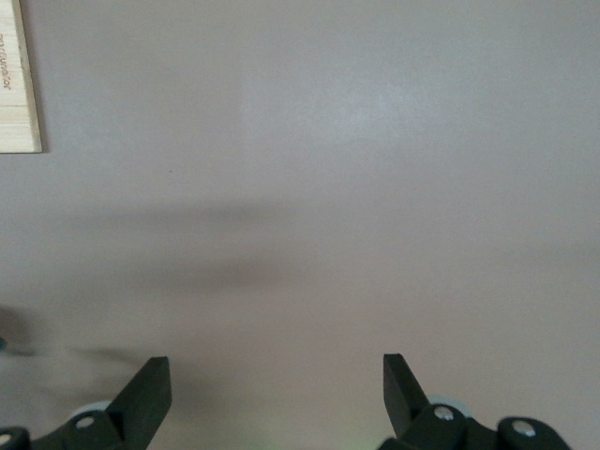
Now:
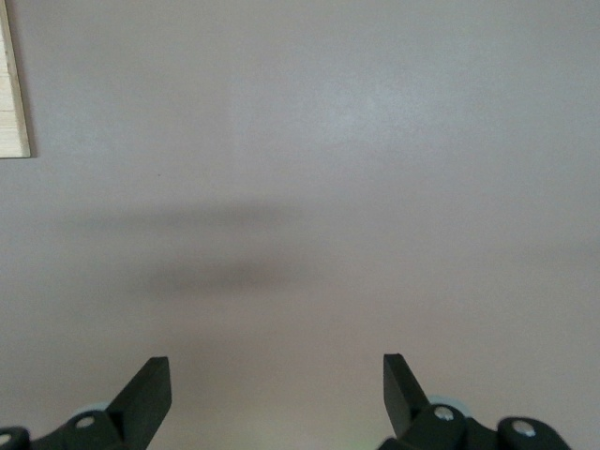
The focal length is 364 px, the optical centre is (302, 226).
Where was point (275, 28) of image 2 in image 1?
[288, 26]
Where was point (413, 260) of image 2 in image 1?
[421, 257]
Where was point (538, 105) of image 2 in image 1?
[546, 105]
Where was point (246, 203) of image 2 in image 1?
[256, 200]
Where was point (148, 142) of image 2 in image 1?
[160, 138]
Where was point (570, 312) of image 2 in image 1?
[573, 309]
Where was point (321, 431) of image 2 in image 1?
[327, 426]
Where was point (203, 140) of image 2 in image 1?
[215, 136]
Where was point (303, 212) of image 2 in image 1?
[313, 209]
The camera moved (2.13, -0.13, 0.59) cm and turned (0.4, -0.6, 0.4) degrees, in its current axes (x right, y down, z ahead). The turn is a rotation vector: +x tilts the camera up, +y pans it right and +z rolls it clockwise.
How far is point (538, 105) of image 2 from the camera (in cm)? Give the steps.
Same point in image 1: (546, 105)
Lens distortion: small
Corrected for the turn = (546, 105) rotated by (-0.4, 0.6, -0.4) degrees = (550, 105)
Parallax in x = 550 - 538 = 12 px
Pixels from centre = 550 - 302 = 248 px
Depth = (focal length * move right - pixels from centre * move ahead) / parallax = (364 * 2.13 - 248 * 0.59) / 12 = (775.32 - 146.32) / 12 = 629 / 12 = 52.4 cm
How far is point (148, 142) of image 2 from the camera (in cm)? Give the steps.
Same point in image 1: (160, 138)
Lens distortion: small
Corrected for the turn = (160, 138) rotated by (-0.4, 0.6, -0.4) degrees = (164, 142)
Parallax in x = 164 - 148 = 16 px
Pixels from centre = 164 - 302 = -138 px
Depth = (focal length * move right - pixels from centre * move ahead) / parallax = (364 * 2.13 - (-138) * 0.59) / 16 = (775.32 - (-81.42)) / 16 = 856.74 / 16 = 53.5 cm
